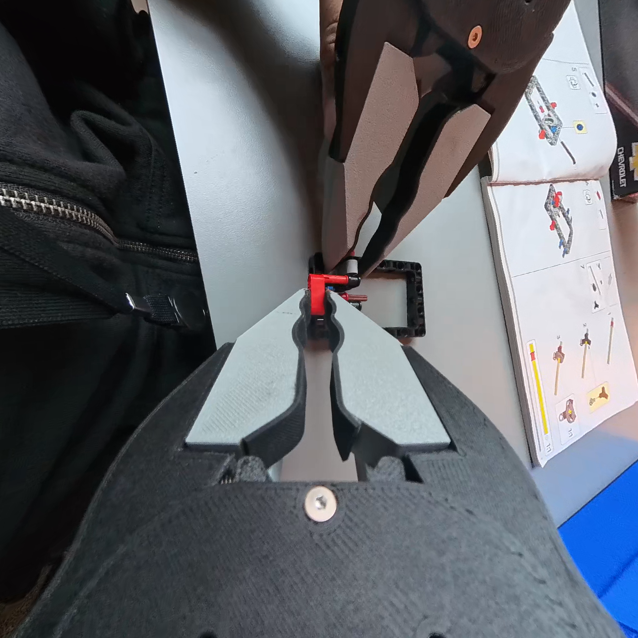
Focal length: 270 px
Input: how far away is the open instruction booklet at (560,303) from the camera in this shot
I need it in inches.
Output: 10.7
Input: From this vantage point, how far off is the spot at (394,454)? I need it in inches.
Output: 2.5
Input: Could you check which is nearer to the camera, the dark box at (626,144) or the spot at (373,297)?
Output: spot at (373,297)
Input: In terms of depth, which comes first from the camera: the spot at (622,438) or the spot at (381,66)?
Output: spot at (381,66)
